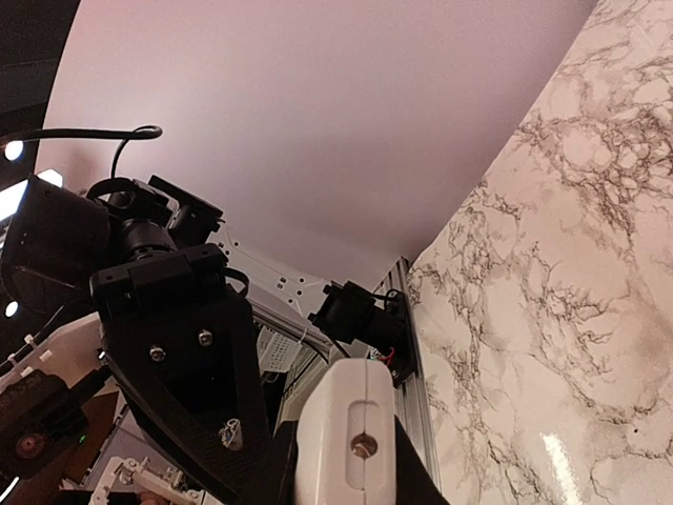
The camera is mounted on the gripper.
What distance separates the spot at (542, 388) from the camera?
26.9 centimetres
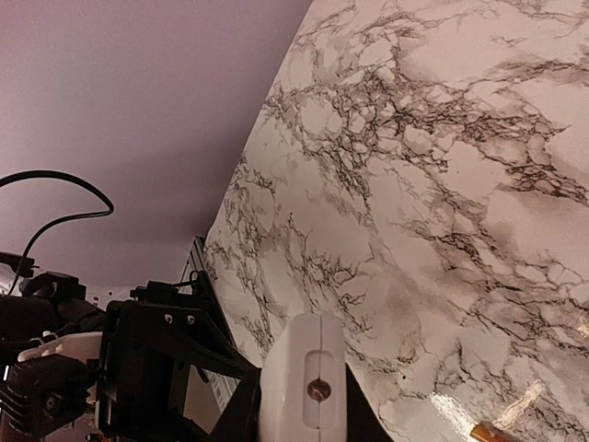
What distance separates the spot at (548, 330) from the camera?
14.4 centimetres
